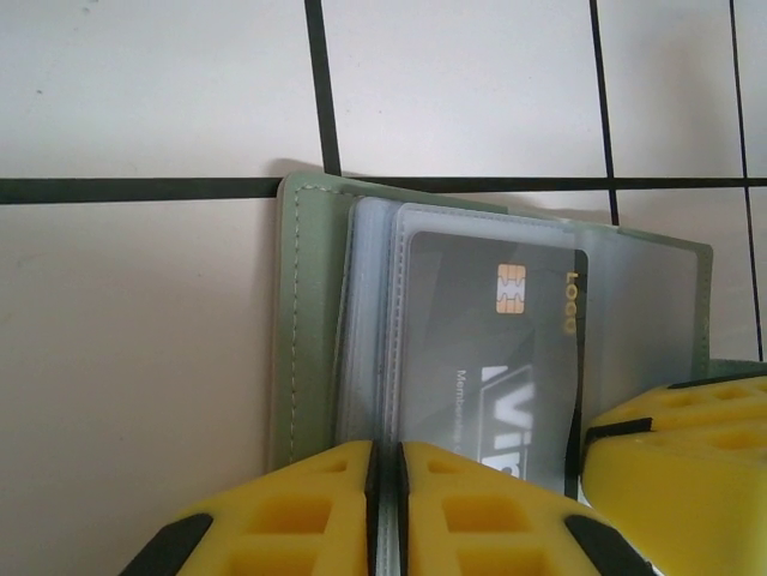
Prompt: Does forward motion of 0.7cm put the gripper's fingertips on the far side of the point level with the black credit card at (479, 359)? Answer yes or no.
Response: no

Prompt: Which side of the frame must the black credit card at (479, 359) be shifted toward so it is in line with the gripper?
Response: left

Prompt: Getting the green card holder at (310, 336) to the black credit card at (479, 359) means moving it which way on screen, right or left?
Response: right

